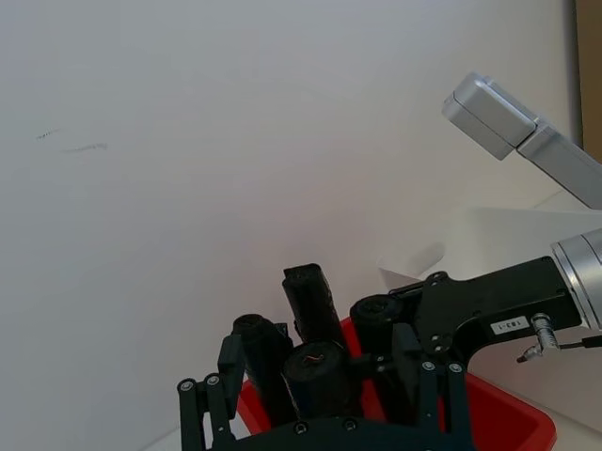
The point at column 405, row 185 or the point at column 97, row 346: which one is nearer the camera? the point at column 97, row 346
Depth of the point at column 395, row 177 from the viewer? about 0.574 m
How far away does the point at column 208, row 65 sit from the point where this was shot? about 0.429 m
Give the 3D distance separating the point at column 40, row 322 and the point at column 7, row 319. about 0.028 m
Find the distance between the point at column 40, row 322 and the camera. about 0.379 m
